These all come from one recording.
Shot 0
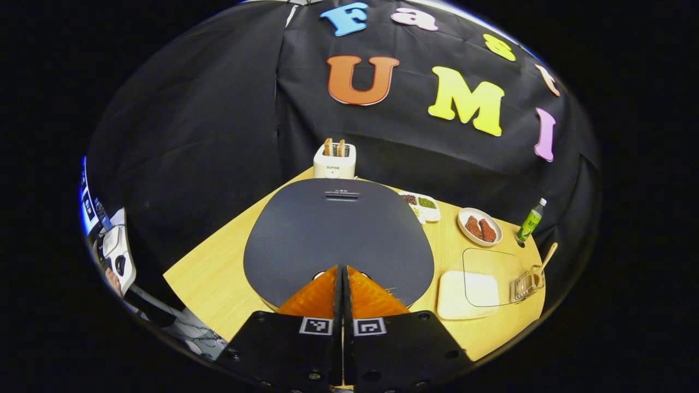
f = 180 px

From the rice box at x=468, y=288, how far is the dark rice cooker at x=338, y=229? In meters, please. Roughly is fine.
0.35 m
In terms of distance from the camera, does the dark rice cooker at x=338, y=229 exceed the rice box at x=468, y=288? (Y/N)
N
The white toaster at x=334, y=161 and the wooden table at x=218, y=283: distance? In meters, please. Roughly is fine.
0.43 m
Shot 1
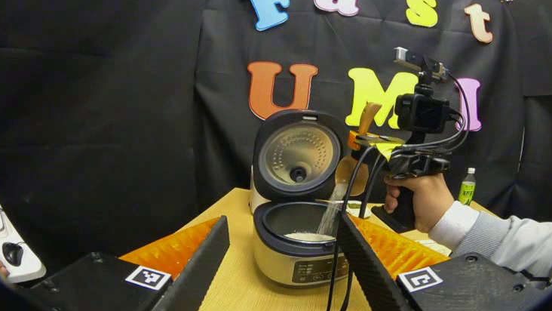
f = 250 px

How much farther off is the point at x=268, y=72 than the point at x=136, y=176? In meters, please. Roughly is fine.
0.16 m
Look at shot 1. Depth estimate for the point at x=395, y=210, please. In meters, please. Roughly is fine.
0.32 m
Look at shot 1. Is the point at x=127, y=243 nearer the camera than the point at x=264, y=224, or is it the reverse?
the point at x=264, y=224
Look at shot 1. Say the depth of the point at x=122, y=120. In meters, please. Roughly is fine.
0.74 m
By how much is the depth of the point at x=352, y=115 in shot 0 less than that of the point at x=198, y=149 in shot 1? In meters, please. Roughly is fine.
0.43 m
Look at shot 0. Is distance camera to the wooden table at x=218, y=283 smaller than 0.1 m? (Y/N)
N
